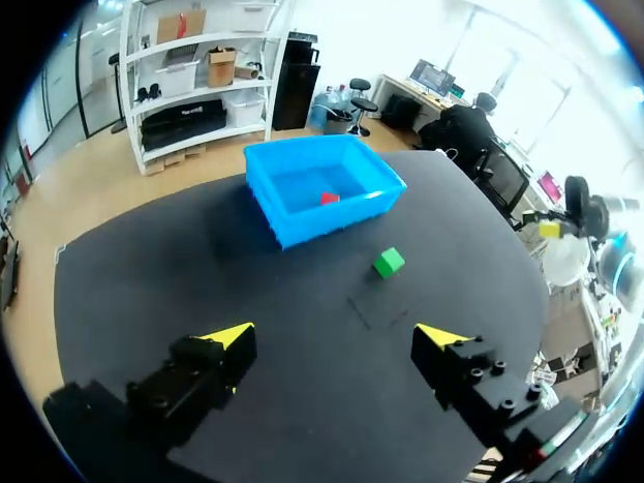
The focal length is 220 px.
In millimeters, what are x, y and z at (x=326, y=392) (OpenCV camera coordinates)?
(2, 167, 199)

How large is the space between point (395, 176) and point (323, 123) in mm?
1918

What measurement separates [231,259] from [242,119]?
64.95 inches

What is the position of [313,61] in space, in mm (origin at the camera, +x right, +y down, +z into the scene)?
(-101, -1627, 1468)

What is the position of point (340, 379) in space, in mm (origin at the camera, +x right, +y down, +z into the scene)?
(20, 157, 213)

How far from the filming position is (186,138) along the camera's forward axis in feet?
4.296

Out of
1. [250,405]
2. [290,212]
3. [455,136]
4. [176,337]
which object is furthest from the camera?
[455,136]

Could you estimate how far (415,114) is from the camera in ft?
8.059

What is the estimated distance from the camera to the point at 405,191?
1.506 feet

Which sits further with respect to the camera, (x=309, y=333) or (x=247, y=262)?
(x=247, y=262)

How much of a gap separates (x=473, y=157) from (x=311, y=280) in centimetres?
186.6

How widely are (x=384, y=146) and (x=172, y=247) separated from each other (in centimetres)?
236.3

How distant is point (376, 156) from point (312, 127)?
6.386ft

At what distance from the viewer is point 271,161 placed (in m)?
0.349

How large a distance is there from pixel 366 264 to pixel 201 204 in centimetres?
28.2

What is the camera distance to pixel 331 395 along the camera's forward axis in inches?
7.81

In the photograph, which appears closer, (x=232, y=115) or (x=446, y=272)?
(x=446, y=272)

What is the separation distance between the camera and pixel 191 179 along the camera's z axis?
129.6 cm

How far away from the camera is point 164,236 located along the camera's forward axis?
0.267 meters

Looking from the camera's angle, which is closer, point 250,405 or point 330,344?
point 250,405

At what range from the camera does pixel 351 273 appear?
303 millimetres

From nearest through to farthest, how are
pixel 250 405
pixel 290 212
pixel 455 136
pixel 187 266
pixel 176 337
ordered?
pixel 250 405
pixel 176 337
pixel 187 266
pixel 290 212
pixel 455 136

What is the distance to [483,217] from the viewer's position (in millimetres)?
509
